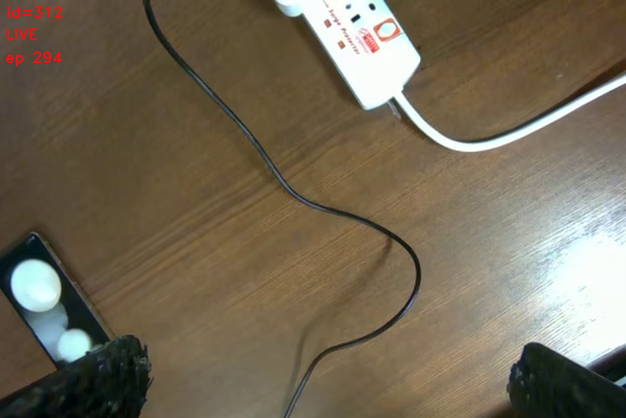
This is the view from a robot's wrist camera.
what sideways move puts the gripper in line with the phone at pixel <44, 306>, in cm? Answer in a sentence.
Measured sideways from the fingers, the position of the phone at pixel <44, 306> is 31 centimeters to the left.
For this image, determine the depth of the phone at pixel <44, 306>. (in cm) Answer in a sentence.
The camera is separated from the phone at pixel <44, 306> by 41 centimeters.
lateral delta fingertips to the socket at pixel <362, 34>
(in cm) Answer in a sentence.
Measured sideways from the fingers, the position of the socket at pixel <362, 34> is 2 centimeters to the right.
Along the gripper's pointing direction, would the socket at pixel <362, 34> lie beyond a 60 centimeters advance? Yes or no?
No
